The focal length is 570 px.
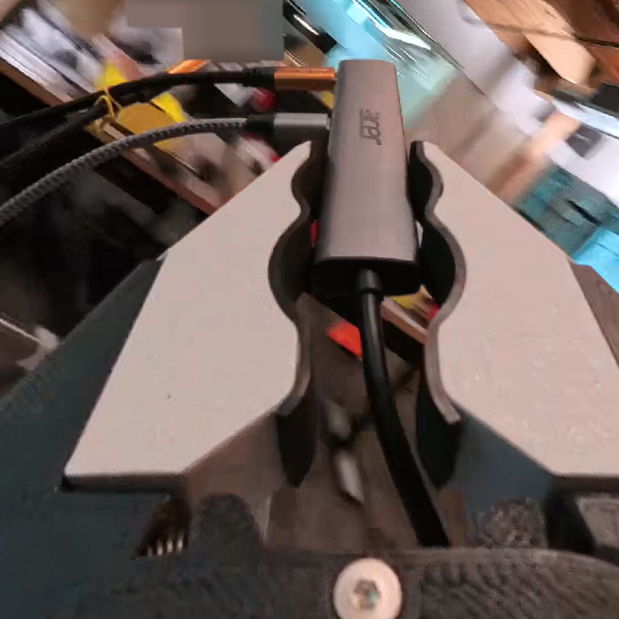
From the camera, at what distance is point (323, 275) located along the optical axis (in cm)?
11.0

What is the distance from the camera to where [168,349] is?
0.271 ft

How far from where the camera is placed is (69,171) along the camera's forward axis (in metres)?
0.310

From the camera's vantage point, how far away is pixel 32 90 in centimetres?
145.9

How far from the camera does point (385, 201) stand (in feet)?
0.389

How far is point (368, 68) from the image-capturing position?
16.5cm
